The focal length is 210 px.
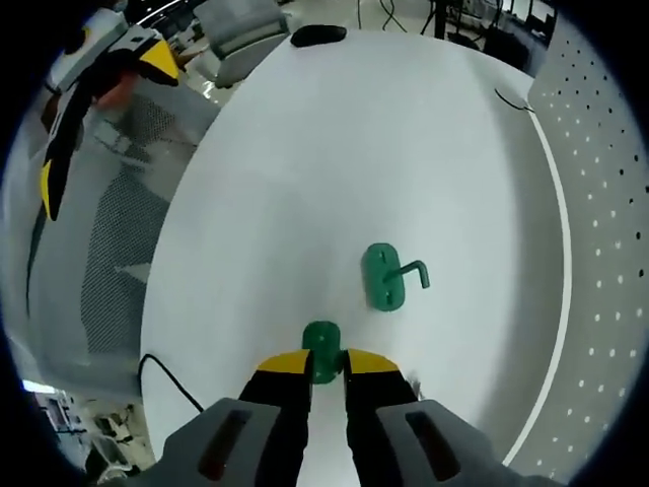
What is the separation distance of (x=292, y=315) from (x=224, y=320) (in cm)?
6.0

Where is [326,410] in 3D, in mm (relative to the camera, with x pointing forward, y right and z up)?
(122, -1, -114)

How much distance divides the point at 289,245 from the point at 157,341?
18.4 cm

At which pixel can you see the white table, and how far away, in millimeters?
(304, 183), 167 millimeters

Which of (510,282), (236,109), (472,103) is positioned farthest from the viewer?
(236,109)

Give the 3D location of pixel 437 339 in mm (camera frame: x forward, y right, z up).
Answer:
(122, 73, -59)

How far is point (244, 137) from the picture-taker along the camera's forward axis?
19.6 cm

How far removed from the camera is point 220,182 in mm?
186

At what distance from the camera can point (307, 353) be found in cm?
9.8

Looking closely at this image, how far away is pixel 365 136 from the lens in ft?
0.552

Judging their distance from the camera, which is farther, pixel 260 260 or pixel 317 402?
pixel 260 260

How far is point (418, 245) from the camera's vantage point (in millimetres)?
139

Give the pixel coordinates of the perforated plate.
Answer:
(608, 203)

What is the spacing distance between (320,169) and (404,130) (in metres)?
0.086

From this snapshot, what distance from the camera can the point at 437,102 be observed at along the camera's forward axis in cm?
16.7

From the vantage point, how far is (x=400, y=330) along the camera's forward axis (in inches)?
5.06

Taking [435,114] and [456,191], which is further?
[435,114]

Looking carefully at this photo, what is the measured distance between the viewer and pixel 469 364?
112 millimetres

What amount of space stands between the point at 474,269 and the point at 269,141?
0.693 ft
